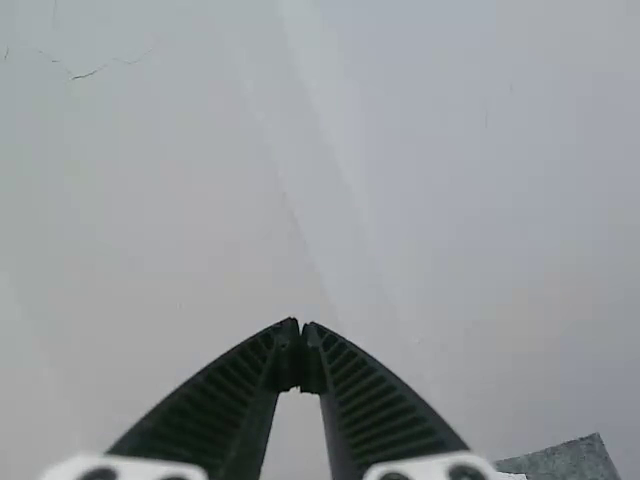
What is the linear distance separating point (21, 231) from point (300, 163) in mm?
323

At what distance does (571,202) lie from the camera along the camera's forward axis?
407 mm

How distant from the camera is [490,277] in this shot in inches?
16.78

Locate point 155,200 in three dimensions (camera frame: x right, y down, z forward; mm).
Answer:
(-180, -41, 468)

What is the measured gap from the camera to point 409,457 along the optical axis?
0.080 metres

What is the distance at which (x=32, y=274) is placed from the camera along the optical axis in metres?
0.503

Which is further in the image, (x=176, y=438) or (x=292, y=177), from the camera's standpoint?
(x=292, y=177)

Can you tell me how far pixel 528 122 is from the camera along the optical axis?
0.406 meters

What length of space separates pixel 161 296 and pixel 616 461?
46.8 centimetres

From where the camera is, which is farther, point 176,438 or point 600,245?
point 600,245

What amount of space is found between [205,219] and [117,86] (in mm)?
161

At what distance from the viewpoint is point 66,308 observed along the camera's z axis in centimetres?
50.3

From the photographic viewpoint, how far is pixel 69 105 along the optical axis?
0.470m

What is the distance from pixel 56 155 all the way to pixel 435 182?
0.394 m

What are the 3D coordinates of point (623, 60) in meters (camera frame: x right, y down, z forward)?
(0.253, -0.155, 0.388)

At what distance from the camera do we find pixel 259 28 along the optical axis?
43.0 cm

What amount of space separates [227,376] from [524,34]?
16.35 inches

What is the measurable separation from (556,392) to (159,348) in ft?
1.337

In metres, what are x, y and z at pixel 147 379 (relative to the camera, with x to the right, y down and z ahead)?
(-0.201, 0.153, 0.499)

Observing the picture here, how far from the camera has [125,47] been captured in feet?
1.484

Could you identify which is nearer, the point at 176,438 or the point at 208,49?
the point at 176,438
